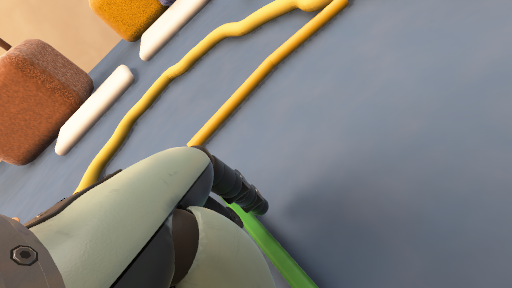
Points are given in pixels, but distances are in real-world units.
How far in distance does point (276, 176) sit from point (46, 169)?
892 millimetres

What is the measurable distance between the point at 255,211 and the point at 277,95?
17.0cm

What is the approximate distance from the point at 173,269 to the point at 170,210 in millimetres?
16

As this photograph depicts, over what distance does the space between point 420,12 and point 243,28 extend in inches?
11.46

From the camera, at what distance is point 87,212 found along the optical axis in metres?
0.069

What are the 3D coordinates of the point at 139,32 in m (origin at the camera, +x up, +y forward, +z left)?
(0.459, 1.221, 0.479)

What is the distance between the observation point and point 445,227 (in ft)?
0.524

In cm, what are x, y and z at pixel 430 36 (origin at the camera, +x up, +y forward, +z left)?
(9.0, 24.8, -14.6)

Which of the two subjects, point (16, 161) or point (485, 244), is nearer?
point (485, 244)

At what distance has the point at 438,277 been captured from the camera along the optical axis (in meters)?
0.149

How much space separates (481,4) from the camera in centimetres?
23.5

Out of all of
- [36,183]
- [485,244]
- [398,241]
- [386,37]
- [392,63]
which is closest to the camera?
[485,244]

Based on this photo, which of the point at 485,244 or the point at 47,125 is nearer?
the point at 485,244

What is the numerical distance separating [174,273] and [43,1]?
3193 millimetres

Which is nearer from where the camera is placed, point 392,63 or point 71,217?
point 71,217

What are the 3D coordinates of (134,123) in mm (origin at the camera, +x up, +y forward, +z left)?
(42, 608, 249)

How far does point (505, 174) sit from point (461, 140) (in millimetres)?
31

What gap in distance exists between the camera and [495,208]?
0.151 meters

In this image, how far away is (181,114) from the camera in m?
0.485

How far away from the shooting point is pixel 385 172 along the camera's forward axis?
0.200 meters

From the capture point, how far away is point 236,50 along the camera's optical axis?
50.1cm

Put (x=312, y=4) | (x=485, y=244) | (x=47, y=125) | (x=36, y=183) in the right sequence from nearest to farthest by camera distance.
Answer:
(x=485, y=244) < (x=312, y=4) < (x=36, y=183) < (x=47, y=125)

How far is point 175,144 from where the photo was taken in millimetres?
431
